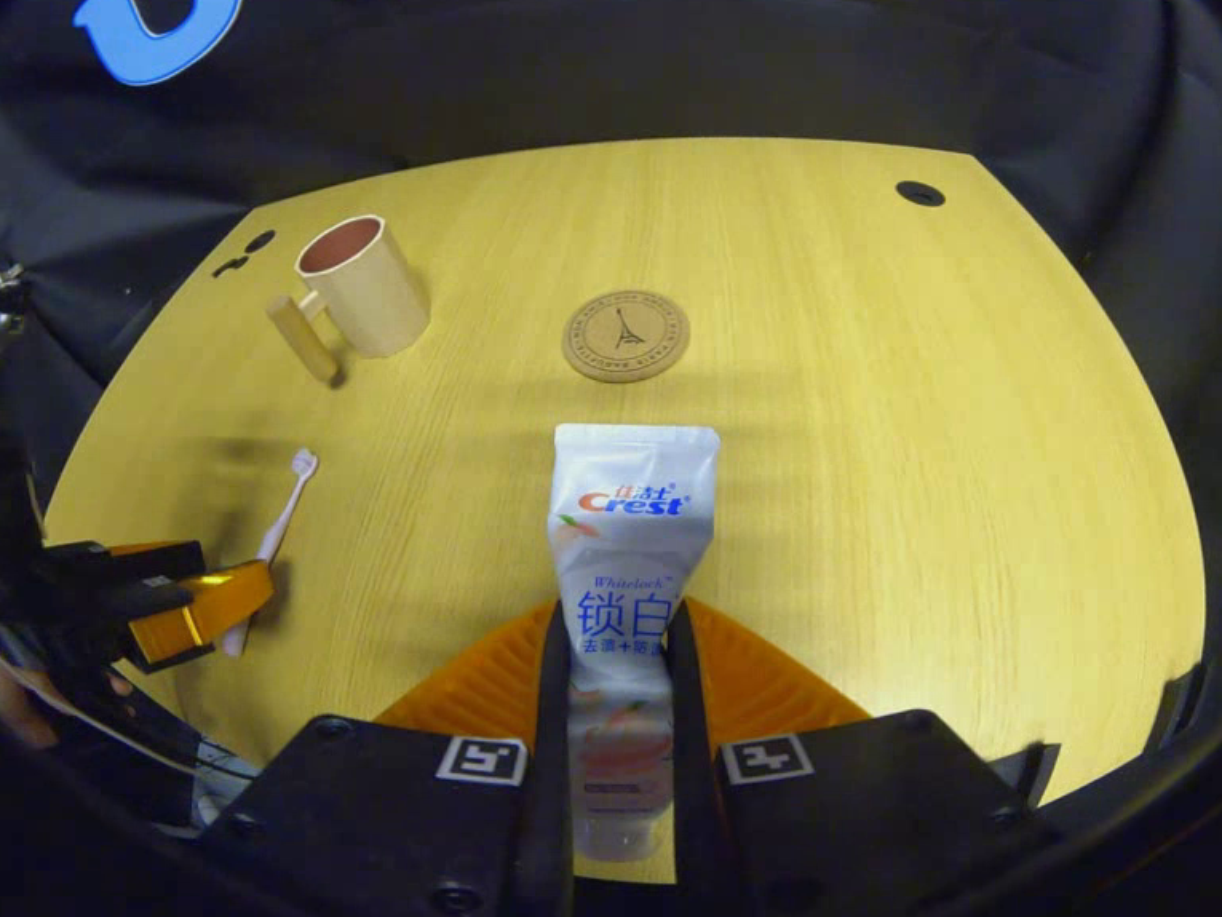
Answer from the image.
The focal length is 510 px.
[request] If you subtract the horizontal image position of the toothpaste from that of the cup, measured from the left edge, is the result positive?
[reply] no
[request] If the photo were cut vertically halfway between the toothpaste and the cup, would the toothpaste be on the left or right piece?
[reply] right
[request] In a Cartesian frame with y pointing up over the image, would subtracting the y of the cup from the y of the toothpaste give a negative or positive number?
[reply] negative
